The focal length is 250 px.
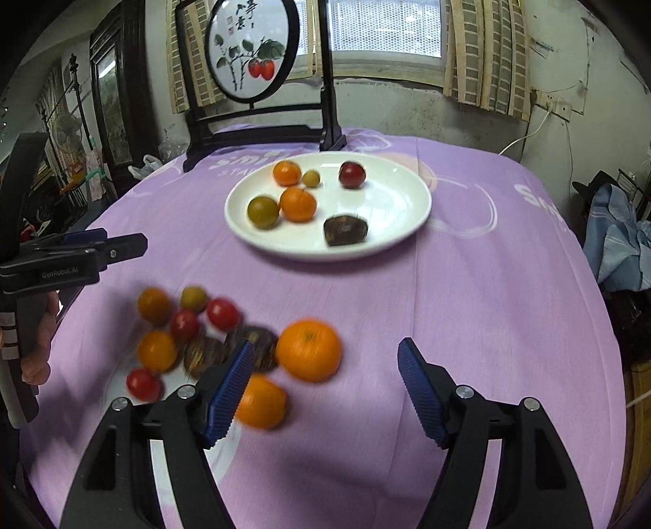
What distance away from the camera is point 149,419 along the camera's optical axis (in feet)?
0.197

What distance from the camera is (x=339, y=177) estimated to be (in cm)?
33.2

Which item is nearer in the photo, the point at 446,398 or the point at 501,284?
the point at 446,398

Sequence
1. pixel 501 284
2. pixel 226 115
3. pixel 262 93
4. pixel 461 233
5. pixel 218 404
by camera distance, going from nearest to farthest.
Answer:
pixel 218 404 → pixel 501 284 → pixel 461 233 → pixel 262 93 → pixel 226 115

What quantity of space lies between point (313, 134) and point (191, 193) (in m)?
0.258

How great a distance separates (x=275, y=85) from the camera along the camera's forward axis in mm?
348

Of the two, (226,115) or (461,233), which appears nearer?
(461,233)

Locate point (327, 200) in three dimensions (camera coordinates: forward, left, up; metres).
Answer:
(0.328, -0.001, 0.105)

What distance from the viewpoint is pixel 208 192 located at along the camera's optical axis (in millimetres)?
378

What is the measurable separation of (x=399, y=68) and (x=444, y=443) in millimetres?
1108

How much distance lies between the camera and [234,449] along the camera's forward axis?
0.136m

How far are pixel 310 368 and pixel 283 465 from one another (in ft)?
0.234

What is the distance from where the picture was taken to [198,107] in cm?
44.5

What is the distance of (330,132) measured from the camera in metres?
0.412

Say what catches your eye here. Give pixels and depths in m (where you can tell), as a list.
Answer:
- dark passion fruit (346,230): 0.239 m
- white plate (398,199): 0.311 m
- round painted panel (250,53)

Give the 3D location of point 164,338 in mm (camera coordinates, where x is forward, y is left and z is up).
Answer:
(170, 133, -50)

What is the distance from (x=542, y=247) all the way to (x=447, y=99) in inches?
33.29

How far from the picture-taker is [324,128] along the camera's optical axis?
39.7 cm
